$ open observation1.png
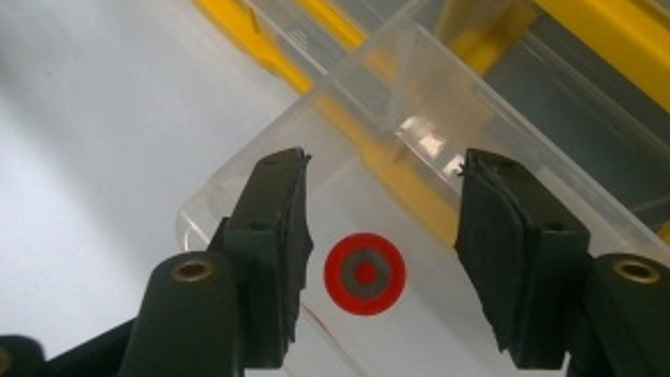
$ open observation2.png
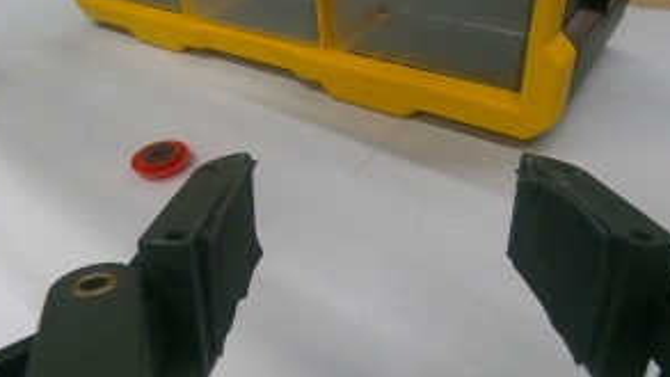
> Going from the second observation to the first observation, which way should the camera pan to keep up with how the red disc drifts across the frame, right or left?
right
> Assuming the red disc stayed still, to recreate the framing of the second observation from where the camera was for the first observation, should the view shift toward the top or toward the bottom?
toward the bottom
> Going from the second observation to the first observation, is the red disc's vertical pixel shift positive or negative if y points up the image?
negative
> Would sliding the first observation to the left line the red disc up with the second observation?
yes
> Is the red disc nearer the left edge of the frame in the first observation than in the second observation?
no
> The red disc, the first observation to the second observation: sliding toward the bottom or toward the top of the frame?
toward the top
